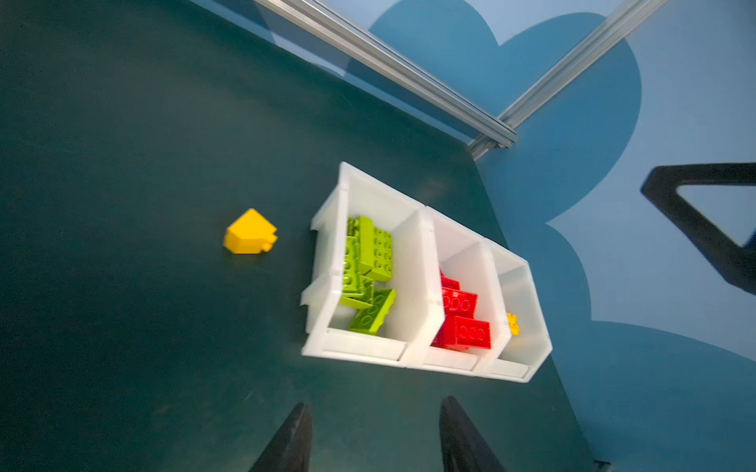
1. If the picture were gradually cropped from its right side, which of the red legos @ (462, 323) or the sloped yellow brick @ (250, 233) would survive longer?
the sloped yellow brick
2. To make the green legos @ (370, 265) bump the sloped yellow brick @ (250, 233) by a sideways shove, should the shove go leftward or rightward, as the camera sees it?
leftward
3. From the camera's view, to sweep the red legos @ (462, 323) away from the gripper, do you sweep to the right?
yes
